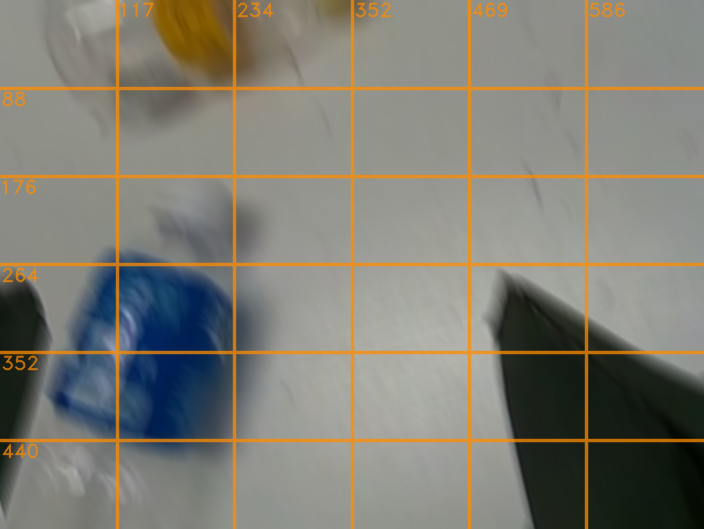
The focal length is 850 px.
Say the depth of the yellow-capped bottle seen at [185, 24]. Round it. Around 38 cm.
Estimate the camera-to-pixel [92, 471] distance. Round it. The camera is 40 cm from pixel [92, 471].
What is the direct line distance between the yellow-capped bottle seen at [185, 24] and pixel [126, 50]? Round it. 5 cm
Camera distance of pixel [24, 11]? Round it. Roughly 48 cm from the viewpoint.
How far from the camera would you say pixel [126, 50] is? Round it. Its depth is about 41 cm.
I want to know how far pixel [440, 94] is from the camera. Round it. Roughly 39 cm.
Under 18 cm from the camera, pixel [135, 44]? no
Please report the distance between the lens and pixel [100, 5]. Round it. Looks like 41 cm.
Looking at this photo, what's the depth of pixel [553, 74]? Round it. The camera is 37 cm from pixel [553, 74].
